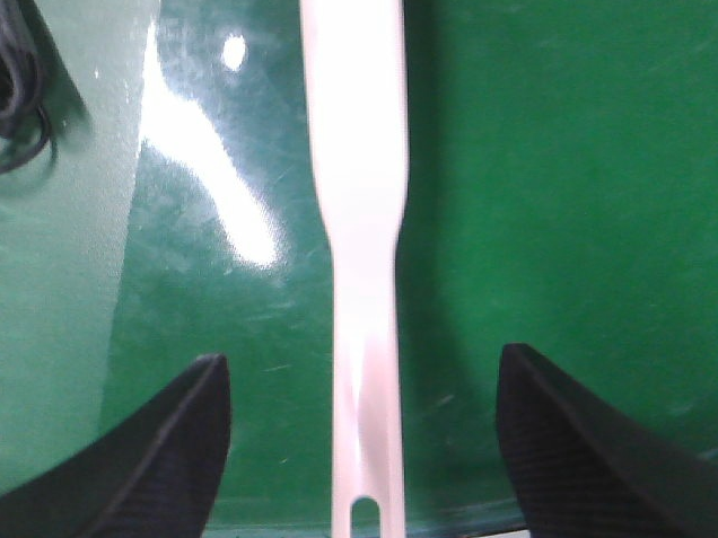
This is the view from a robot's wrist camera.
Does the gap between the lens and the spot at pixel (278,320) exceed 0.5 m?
No.
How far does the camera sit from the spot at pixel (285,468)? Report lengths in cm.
Approximately 28.1 cm.
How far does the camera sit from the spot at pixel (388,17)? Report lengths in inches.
Approximately 8.3 in.
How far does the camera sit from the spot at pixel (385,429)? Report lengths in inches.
Approximately 7.8 in.
